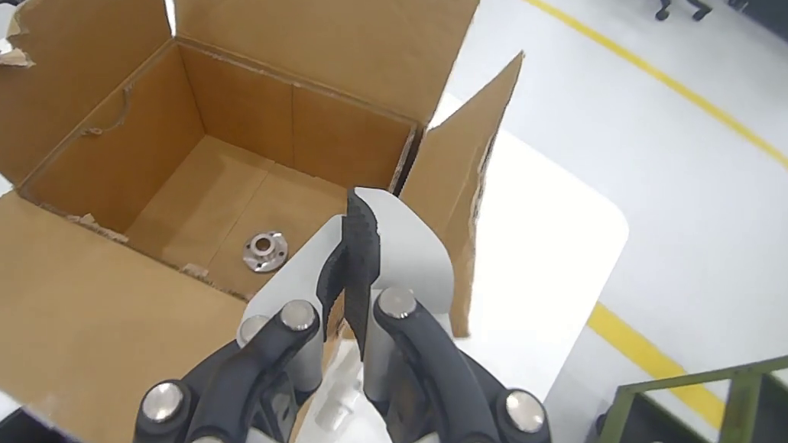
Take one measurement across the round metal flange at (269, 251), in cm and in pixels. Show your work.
Real size: about 5.4 cm
Endpoints: (243, 255), (287, 249)
Size in the image = sqrt((287 - 243)^2 + (255 - 249)^2) = 44 px
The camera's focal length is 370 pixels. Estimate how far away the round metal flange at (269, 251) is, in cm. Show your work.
Distance from the camera = focal length * real size / size in the image = 370 * 5.4 / 44 = 45.4 cm
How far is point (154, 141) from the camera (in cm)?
44.0
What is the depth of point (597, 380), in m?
1.02
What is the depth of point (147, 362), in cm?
21.3
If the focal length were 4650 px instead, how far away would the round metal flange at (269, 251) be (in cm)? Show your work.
Distance from the camera = focal length * real size / size in the image = 4650 * 5.4 / 44 = 570.7 cm
